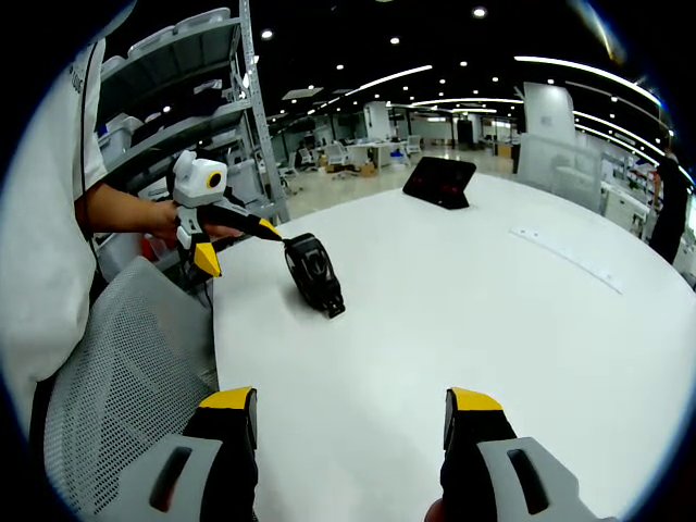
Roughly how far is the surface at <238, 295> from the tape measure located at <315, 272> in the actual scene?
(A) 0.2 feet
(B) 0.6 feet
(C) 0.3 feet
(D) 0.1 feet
B

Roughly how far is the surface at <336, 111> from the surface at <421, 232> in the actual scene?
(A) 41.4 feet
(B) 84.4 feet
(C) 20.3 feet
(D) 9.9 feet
C

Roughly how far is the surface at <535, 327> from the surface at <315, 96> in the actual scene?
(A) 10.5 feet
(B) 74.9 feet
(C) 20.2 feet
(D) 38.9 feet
C

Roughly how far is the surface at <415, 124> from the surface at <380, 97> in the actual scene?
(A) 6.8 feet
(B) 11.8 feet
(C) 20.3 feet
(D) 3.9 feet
D

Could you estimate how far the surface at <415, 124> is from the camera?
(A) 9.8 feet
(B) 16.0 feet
B

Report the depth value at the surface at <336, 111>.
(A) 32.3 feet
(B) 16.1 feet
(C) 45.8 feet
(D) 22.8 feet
B

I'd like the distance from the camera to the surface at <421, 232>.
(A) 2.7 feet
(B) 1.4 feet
B

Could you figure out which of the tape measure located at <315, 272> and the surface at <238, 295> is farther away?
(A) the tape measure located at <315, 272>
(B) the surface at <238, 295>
B

